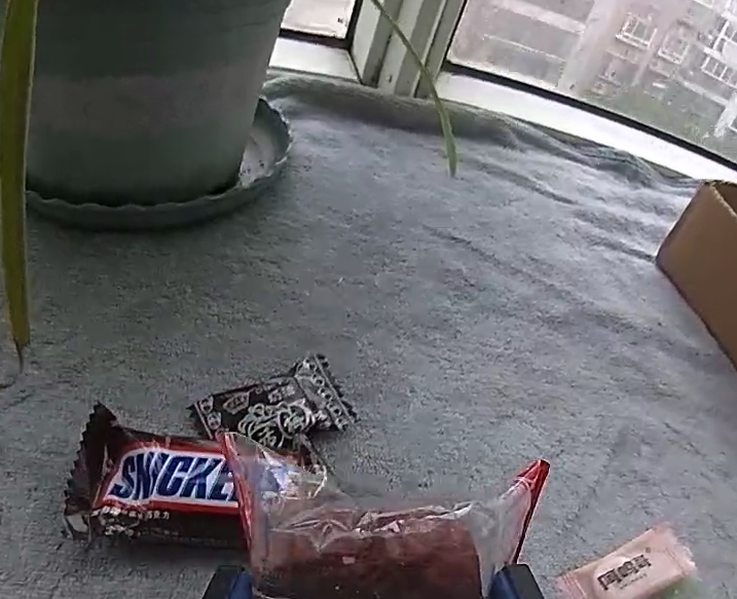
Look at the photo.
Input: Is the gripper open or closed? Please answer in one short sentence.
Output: The gripper is closed around a wrapped item.
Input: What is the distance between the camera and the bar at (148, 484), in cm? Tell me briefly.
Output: 15.9 cm from the camera.
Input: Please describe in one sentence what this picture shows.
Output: A gripper holds a reddish-brown snack in a clear wrapper above a grey cloth surface, with other wrapped sweets, a large plant pot and part of a cardboard box nearby, beside a window.
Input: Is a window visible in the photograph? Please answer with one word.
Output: Yes
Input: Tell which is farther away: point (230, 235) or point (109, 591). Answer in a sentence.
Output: That's point (230, 235).
